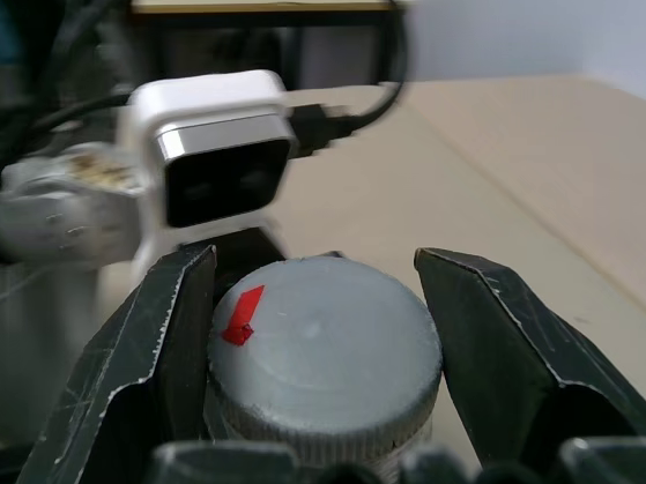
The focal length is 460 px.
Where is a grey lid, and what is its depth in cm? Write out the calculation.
Position in the image: (334, 377)
Edge pixels: (211, 372), (440, 347)
Span in pixels = √((440 − 211)² + (372 − 347)²) = 230 px
Actual span ≈ 4.4 cm
Depth = focal length × actual span ÷ span in pixels = 460 × 4.4 ÷ 230 = 8.8 cm
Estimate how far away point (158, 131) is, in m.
0.133
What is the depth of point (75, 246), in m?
0.236
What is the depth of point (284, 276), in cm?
10.2
